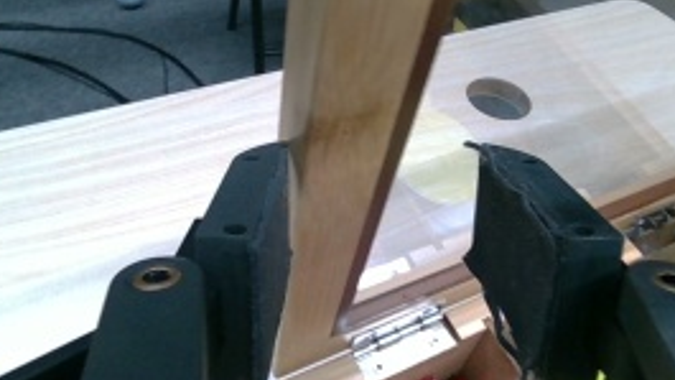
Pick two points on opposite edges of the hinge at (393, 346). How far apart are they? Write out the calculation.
Physical span ≈ 3.6 cm
Edges: (358, 363), (444, 323)
Apparent span = √((444 - 358)² + (363 - 323)²) = 95 px
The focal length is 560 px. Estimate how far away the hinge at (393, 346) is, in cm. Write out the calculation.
Depth = focal length × physical span / apparent span = 560 × 3.6 / 95 = 21.2 cm
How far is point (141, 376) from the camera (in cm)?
5.4
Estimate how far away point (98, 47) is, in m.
1.414
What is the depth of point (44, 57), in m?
1.357
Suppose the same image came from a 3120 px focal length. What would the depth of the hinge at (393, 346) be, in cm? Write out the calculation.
Depth = focal length × physical span / apparent span = 3120 × 3.6 / 95 = 118.2 cm
